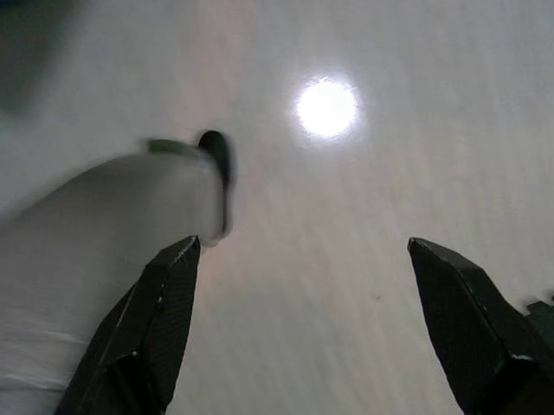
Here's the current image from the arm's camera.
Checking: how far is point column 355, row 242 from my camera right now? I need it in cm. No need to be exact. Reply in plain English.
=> The depth of point column 355, row 242 is 60 centimeters.
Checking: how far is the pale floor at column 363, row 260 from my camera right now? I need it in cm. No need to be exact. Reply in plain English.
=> The depth of the pale floor at column 363, row 260 is 60 centimeters.
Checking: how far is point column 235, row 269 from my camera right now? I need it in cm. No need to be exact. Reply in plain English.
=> The depth of point column 235, row 269 is 60 centimeters.
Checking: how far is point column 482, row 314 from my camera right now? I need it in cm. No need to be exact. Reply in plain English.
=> The depth of point column 482, row 314 is 7 centimeters.
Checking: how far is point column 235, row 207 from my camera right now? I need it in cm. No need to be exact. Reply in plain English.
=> The depth of point column 235, row 207 is 59 centimeters.
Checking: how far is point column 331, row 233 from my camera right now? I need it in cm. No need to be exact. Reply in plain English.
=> The depth of point column 331, row 233 is 60 centimeters.
